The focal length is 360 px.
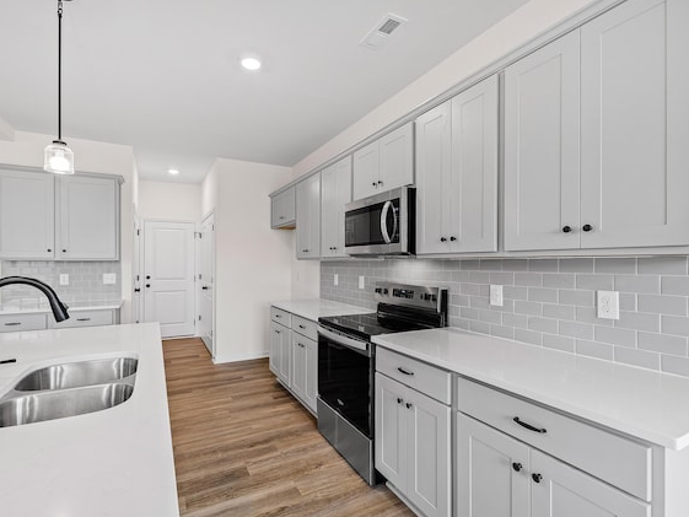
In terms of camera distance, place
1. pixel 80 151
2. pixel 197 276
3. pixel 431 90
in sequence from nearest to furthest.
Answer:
pixel 431 90
pixel 80 151
pixel 197 276

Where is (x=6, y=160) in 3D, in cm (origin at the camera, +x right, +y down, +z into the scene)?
(-351, -102, 361)

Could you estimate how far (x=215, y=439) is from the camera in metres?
2.76

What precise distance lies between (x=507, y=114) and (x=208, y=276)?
4825 mm

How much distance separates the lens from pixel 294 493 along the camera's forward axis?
2139 mm

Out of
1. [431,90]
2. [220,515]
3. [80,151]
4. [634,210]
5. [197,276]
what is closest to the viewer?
[634,210]

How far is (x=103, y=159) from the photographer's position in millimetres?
4021

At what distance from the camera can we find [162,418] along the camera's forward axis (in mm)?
1048

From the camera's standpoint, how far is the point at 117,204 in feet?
12.5

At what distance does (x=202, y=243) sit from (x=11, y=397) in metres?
4.93

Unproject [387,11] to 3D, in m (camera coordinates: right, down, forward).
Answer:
(0.23, -1.36, 2.01)

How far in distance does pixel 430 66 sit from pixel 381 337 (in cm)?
190

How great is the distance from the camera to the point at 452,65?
2450 mm

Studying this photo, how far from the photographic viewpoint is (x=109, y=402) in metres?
1.44

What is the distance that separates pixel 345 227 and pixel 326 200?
1.89 feet

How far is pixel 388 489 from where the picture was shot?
86.5 inches

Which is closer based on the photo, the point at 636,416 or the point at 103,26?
the point at 636,416

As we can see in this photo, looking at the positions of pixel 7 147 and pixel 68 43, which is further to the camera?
pixel 7 147

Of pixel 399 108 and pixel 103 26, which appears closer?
pixel 103 26

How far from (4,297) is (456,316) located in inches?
171

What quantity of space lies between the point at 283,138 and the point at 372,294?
2017mm

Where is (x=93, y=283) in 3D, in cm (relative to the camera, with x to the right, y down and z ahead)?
(-280, 27, 392)

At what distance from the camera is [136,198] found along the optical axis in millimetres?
5192
